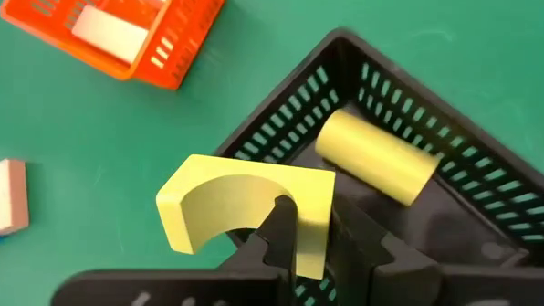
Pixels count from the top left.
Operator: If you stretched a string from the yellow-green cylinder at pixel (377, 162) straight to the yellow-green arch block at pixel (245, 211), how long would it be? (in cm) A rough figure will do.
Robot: Looks like 7 centimetres.
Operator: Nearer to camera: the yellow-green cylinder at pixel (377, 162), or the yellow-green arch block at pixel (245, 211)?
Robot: The yellow-green arch block is the nearer one.
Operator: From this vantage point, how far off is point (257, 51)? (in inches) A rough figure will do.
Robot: It's 9 inches away.
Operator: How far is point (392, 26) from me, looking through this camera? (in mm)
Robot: 189 millimetres or so.
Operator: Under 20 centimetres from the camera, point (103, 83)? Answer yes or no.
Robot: No
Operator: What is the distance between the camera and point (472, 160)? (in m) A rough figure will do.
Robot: It's roughly 0.13 metres from the lens.
